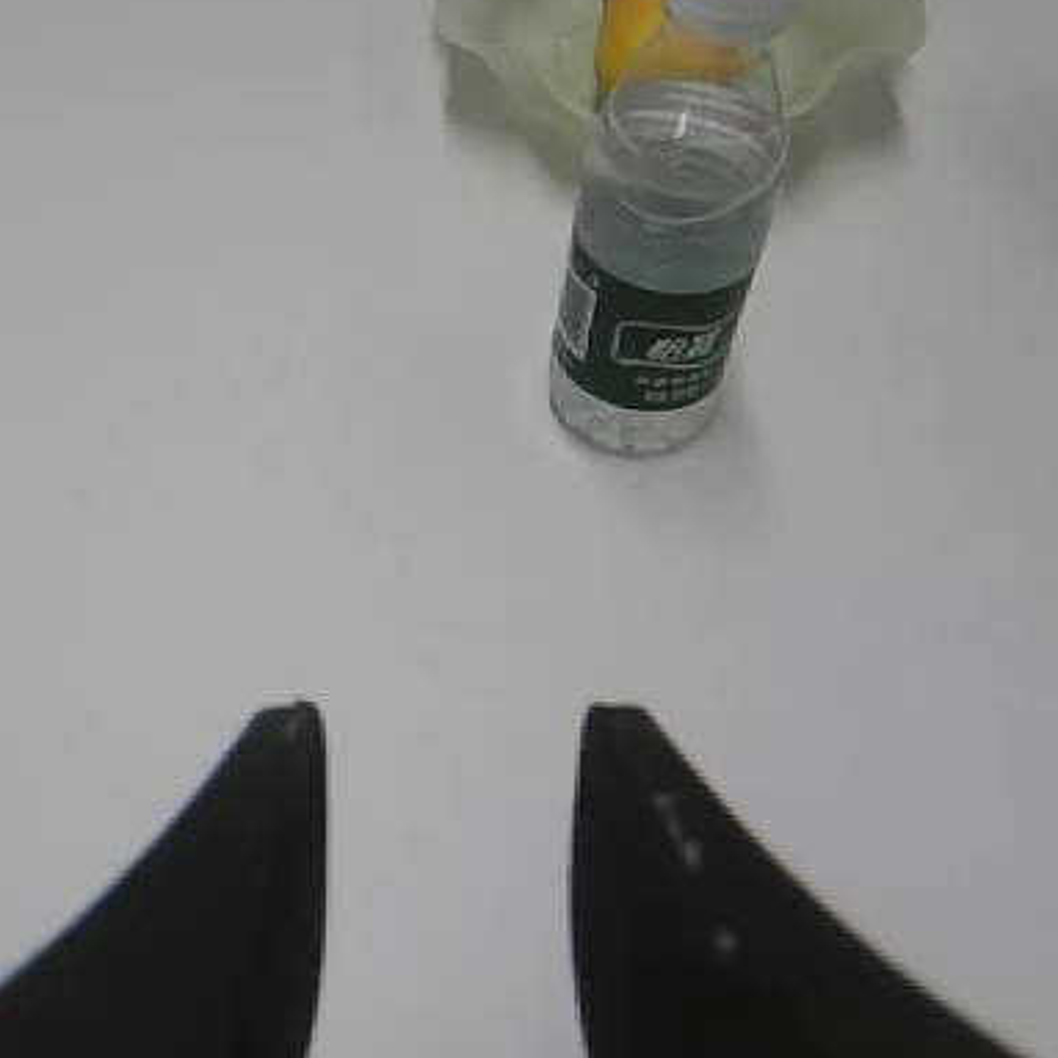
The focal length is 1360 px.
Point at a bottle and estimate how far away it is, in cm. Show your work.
Pixel: (683, 164)
Edges: (587, 164), (773, 208)
Span in the image = √((773 − 587)² + (208 − 164)²) = 191 px
True span ≈ 5.4 cm
Depth = focal length × true span ÷ span in the image = 1360 × 5.4 ÷ 191 = 38.5 cm
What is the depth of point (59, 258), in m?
0.512
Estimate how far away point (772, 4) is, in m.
0.347
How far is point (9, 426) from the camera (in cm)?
45.4
